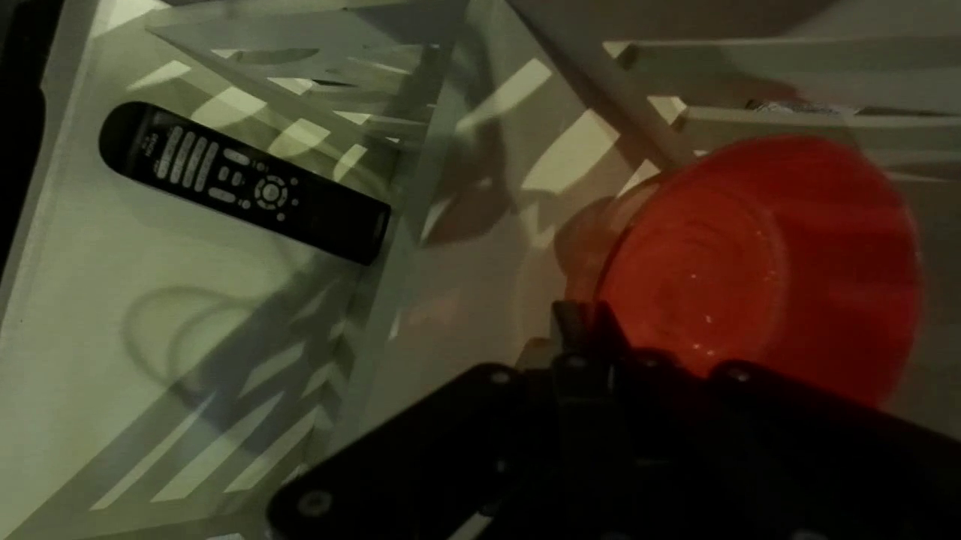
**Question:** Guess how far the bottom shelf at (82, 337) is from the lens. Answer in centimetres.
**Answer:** 38.0 centimetres

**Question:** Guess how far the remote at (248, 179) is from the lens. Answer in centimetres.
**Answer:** 40.6 centimetres

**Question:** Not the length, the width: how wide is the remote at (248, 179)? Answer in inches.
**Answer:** 2.1 inches

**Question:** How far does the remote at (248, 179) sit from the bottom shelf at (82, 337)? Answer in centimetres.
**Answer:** 15.6 centimetres

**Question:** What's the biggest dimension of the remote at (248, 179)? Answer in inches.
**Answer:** 9.1 inches

